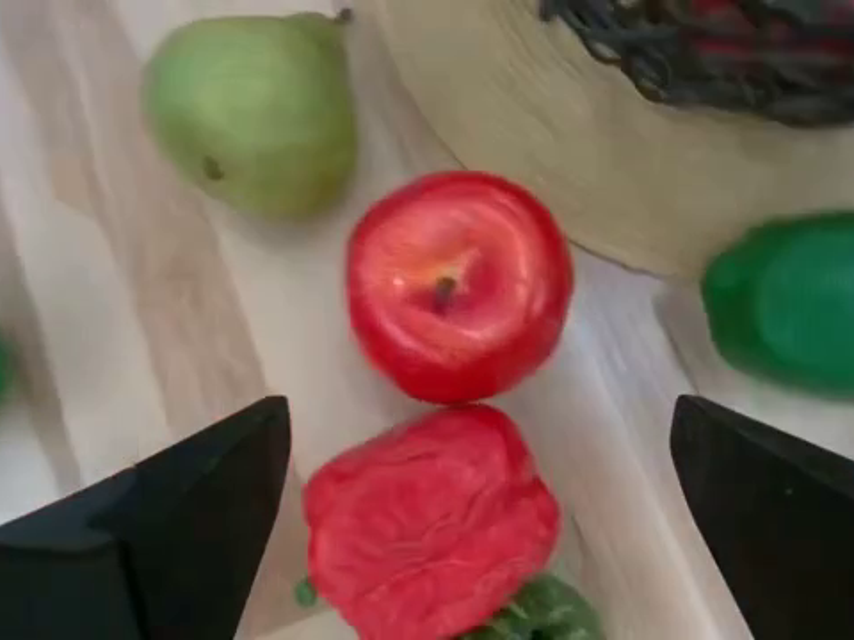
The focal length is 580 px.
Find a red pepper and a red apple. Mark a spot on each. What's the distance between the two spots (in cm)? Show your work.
Red pepper: at (429, 521), depth ≈ 17.3 cm
Red apple: at (458, 281), depth ≈ 17.6 cm
Offset in the image plane ≈ 7.3 cm
Depth offset = 17.6 - 17.3 = 0.3 cm
Distance = sqrt(offset in the image plane^2 + depth offset^2) = sqrt(7.3^2 + 0.3^2) = 7.3 cm
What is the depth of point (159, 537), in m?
0.064
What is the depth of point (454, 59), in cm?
25.9
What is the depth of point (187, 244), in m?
0.259
